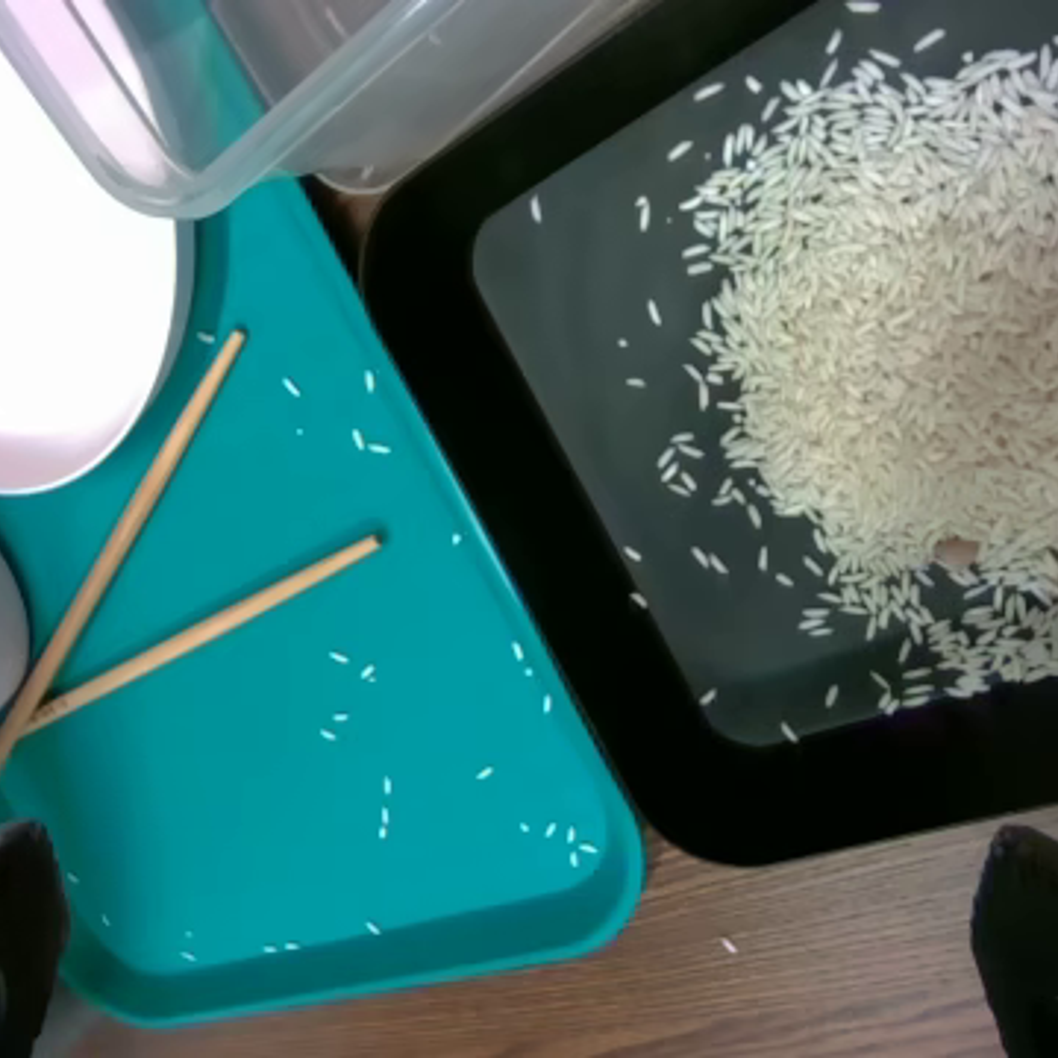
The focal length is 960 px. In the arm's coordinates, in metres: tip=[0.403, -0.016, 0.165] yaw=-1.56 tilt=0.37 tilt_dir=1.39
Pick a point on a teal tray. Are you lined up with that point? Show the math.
Teal tray: at (251, 906)
Spot straight below the gripper: (753, 448)
Gap right in the picture ≈ -0.176 m
Gap up in the picture ≈ -0.208 m
Picture right, in the arm's axes = (cos(yaw), sin(yaw)) = (cos(-1.56), sin(-1.56)) = (0.011, -1.000)
Picture up, in the arm's axes = (-sin(yaw), cos(yaw)) = (1.000, 0.011)
Move = gap right × picture right + gap up × picture up = -0.176 × (0.011, -1.000) + (-0.208) × (1.000, 0.011) = (-0.210, 0.174) m
Goal = tip + move = (0.403, -0.016) + (-0.210, 0.174) = (0.193, 0.158) m
Distance to move = √((-0.210)² + 0.174²) = 0.273 m
Lined up (within 0.02 m)? 0.273 ≥ 0.02, so no
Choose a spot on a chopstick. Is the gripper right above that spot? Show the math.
Chopstick: at (166, 459)
Spot straight below the gripper: (753, 448)
Gap right in the picture ≈ -0.186 m
Gap up in the picture ≈ -0.024 m
Picture right, in the arm's axes = (cos(yaw), sin(yaw)) = (cos(-1.56), sin(-1.56)) = (0.011, -1.000)
Picture up, in the arm's axes = (-sin(yaw), cos(yaw)) = (1.000, 0.011)
Move = gap right × picture right + gap up × picture up = -0.186 × (0.011, -1.000) + (-0.024) × (1.000, 0.011) = (-0.026, 0.186) m
Goal = tip + move = (0.403, -0.016) + (-0.026, 0.186) = (0.377, 0.170) m
Distance to move = √((-0.026)² + 0.186²) = 0.188 m
Lined up (within 0.02 m)? 0.188 ≥ 0.02, so no
